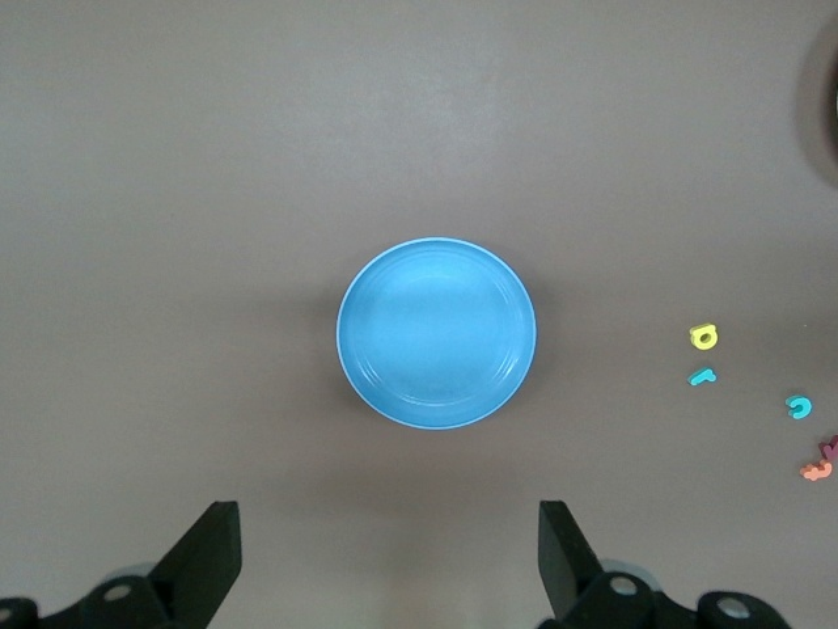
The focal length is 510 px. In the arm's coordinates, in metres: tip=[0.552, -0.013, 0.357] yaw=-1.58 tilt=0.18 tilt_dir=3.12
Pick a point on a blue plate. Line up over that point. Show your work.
Blue plate: pixel (436, 333)
Spot straight below the gripper: (413, 285)
Gap right in the picture ≈ 0.023 m
Gap up in the picture ≈ -0.050 m
Picture right, in the arm's axes = (cos(yaw), sin(yaw)) = (cos(-1.58), sin(-1.58)) = (-0.009, -1.000)
Picture up, in the arm's axes = (-sin(yaw), cos(yaw)) = (1.000, -0.009)
Move = gap right · picture right + gap up · picture up = 0.023 · (-0.009, -1.000) + (-0.050) · (1.000, -0.009) = (-0.050, -0.023) m
New position = tip + move = (0.552, -0.013) + (-0.050, -0.023) = (0.502, -0.036) m
Length of the move = √((-0.050)² + (-0.023)²) = 0.055 m
Already lined up (within 0.02 m)? 0.055 ≥ 0.02, so no
